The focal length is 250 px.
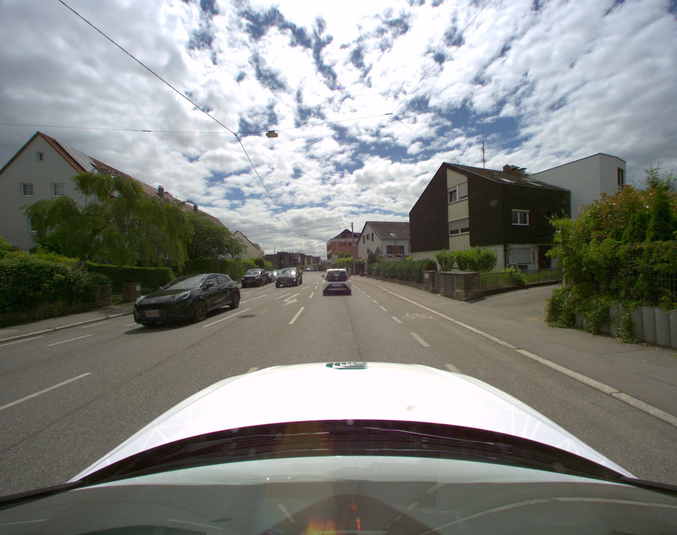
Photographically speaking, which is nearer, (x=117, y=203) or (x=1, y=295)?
(x=1, y=295)

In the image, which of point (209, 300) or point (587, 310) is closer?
point (587, 310)

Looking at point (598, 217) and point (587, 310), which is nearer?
point (587, 310)

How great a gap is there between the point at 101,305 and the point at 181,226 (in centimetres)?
530

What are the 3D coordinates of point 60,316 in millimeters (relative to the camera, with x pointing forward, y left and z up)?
(9861, 11005, -1937)

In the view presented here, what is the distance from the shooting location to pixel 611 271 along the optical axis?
16.8 ft

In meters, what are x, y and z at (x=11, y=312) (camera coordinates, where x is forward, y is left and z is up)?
(8.23, 10.78, -1.49)

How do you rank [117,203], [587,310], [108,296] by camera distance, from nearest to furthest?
[587,310]
[108,296]
[117,203]

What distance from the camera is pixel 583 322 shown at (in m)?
5.36

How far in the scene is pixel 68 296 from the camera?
10.1 m

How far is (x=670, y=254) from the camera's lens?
159 inches

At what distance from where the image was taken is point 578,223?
6.56 meters

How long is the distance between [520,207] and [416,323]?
1678cm

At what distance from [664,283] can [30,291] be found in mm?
16752

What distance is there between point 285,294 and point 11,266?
10.1 metres

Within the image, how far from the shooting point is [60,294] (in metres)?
9.76

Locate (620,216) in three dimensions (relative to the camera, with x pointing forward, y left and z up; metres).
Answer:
(5.33, -5.83, 1.02)

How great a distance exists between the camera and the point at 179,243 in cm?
1583

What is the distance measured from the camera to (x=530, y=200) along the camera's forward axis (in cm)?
1868

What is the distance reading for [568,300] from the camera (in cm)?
563

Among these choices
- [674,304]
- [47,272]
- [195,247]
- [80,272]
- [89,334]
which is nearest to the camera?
[674,304]

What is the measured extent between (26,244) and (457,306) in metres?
33.9

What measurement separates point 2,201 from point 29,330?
25005 mm
